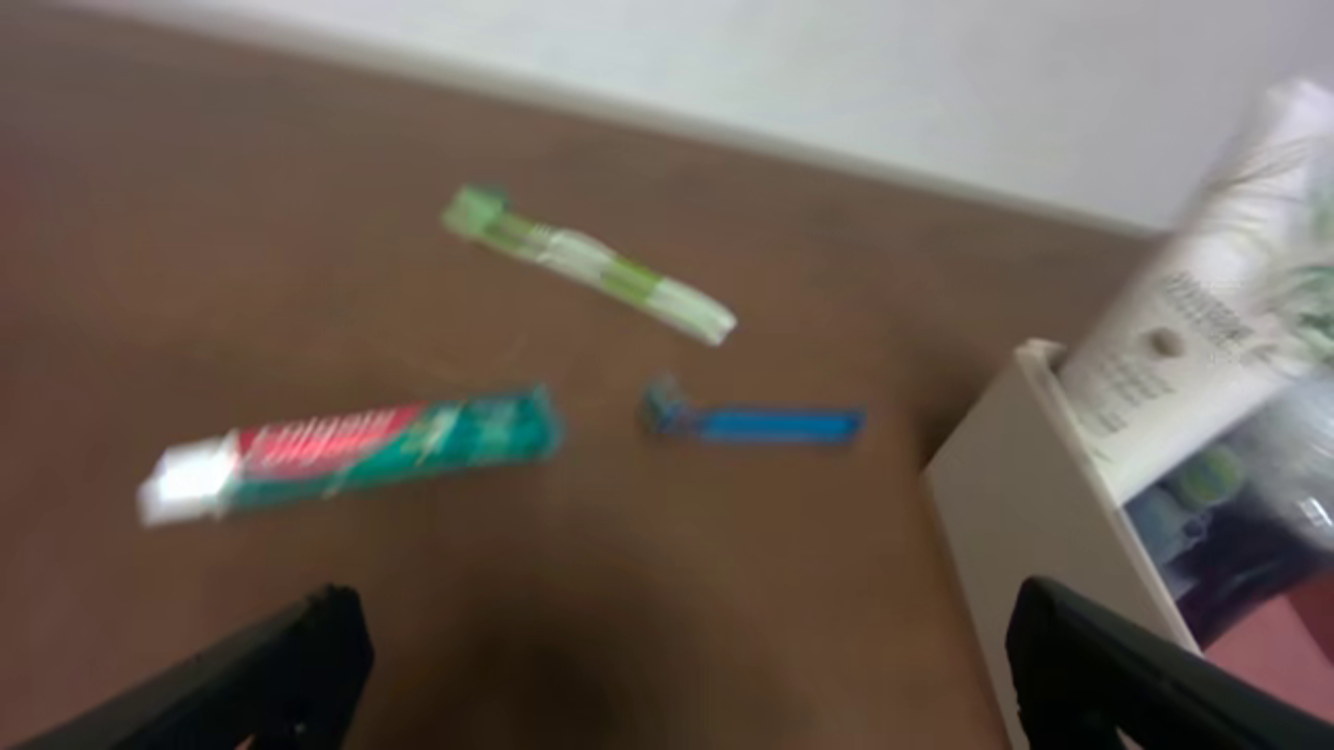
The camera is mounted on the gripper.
the red Colgate toothpaste tube est. width (inches): 1
